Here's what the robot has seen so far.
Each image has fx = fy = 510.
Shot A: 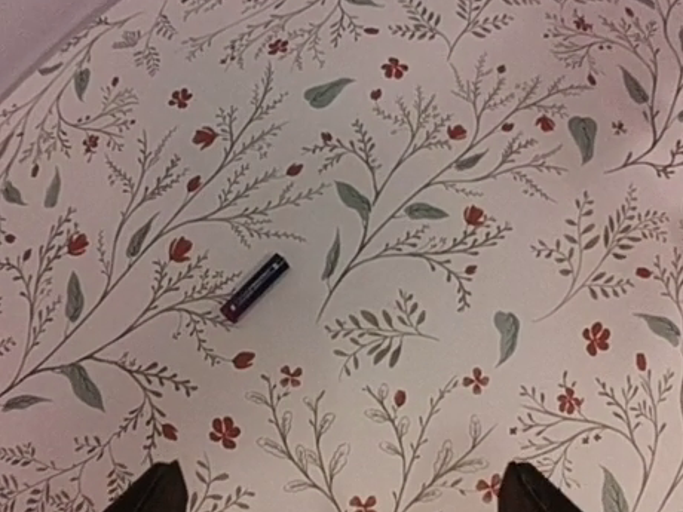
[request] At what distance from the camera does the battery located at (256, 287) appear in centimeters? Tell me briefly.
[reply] Maybe 26.1 centimetres.
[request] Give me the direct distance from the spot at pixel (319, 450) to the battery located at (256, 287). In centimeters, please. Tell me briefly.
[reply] About 9.0 centimetres, straight-line.
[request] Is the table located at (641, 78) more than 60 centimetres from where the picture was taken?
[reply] no
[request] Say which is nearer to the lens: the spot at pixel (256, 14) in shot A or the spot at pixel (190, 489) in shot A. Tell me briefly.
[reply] The spot at pixel (190, 489) in shot A.
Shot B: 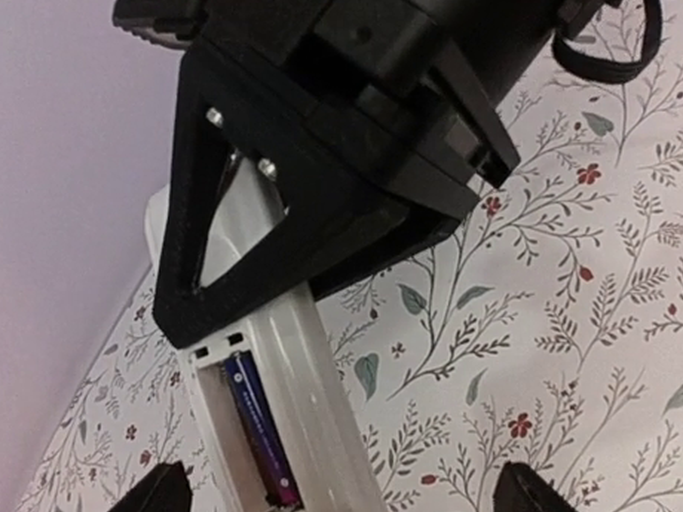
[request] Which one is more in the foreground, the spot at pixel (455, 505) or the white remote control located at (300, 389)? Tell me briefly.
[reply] The white remote control located at (300, 389), it seems.
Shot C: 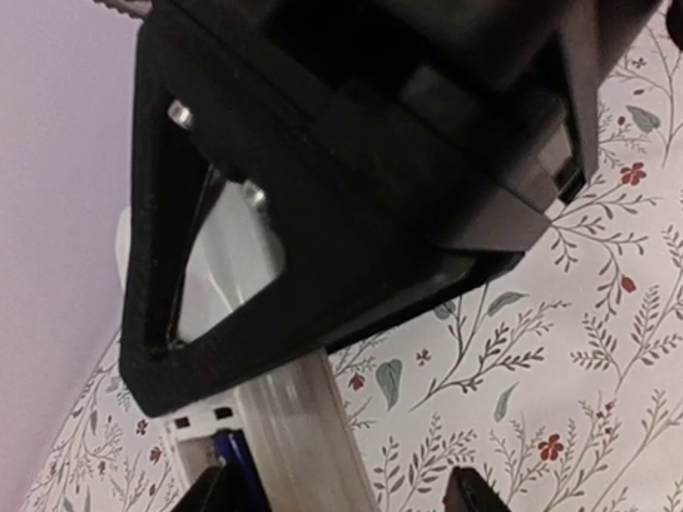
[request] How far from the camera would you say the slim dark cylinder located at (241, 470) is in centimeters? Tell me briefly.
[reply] Roughly 9.6 centimetres.
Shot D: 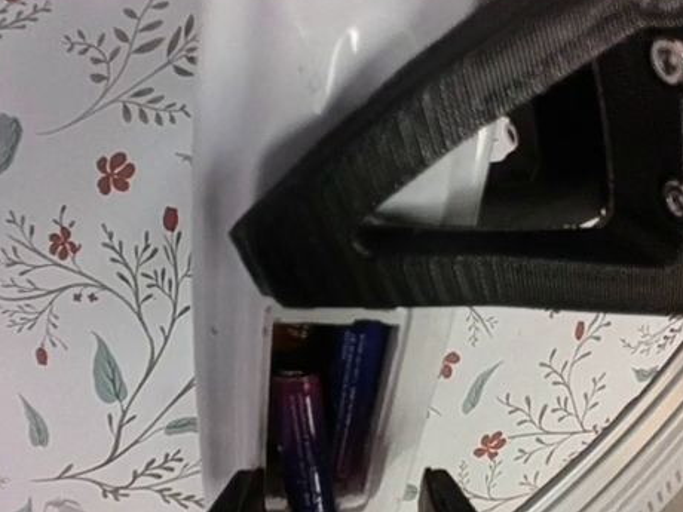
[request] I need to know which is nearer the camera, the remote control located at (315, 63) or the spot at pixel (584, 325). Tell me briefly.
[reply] Pretty sure it's the remote control located at (315, 63).
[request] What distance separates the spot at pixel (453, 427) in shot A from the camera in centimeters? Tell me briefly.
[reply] 23.5 centimetres from the camera.
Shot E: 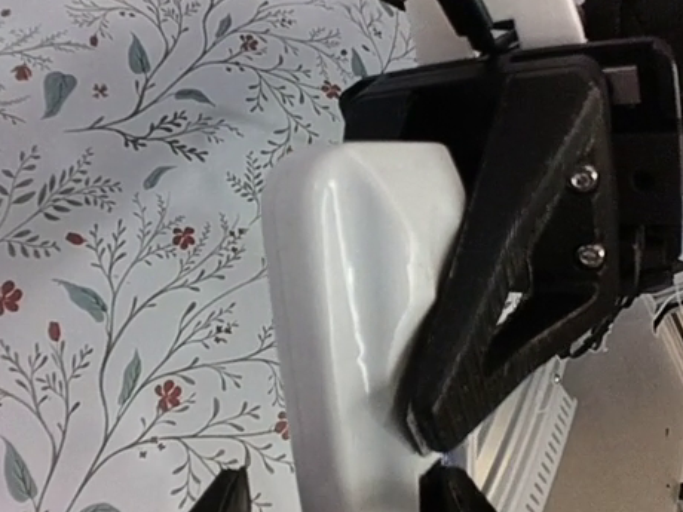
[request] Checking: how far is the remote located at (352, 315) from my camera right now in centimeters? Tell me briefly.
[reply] It's roughly 7.5 centimetres from the lens.
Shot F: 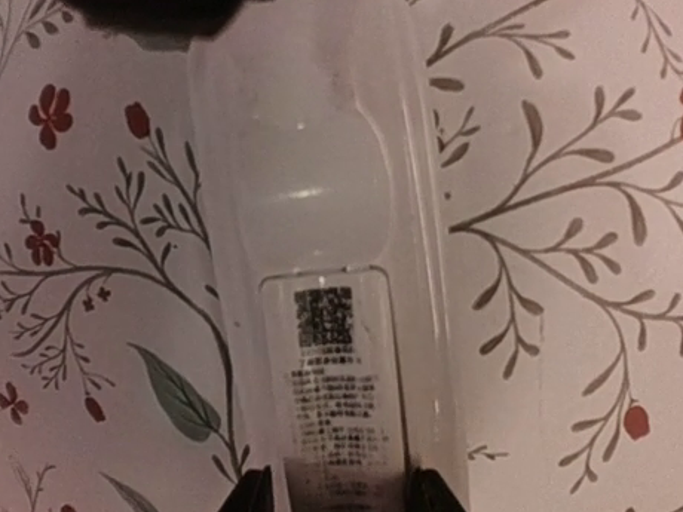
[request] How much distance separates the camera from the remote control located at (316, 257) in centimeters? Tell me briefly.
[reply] Close to 9.2 centimetres.
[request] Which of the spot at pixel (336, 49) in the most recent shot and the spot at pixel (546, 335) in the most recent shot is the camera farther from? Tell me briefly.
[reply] The spot at pixel (546, 335) in the most recent shot, it's more distant.
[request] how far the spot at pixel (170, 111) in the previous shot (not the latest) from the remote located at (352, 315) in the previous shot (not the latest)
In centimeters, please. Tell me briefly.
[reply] About 26.2 centimetres, straight-line.
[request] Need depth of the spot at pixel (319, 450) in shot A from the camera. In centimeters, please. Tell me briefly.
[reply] Depth: 23.8 centimetres.
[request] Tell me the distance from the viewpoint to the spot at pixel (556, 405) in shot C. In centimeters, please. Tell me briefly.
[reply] It's roughly 25.1 centimetres from the lens.
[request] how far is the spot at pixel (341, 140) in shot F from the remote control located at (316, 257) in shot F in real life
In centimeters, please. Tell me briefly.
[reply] Best guess: 2.2 centimetres.
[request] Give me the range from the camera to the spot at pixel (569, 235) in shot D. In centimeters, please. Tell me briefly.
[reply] Estimated at 7.4 centimetres.
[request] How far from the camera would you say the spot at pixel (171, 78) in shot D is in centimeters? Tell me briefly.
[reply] It's about 18.4 centimetres away.
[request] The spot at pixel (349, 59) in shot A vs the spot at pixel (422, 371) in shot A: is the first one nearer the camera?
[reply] no
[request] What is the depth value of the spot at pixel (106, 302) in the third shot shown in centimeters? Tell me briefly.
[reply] About 55.5 centimetres from the camera.
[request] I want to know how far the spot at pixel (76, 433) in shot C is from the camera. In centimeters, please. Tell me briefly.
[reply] Maybe 49.3 centimetres.
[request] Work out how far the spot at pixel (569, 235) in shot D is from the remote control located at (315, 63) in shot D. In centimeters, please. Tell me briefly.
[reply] I'd say 4.6 centimetres.
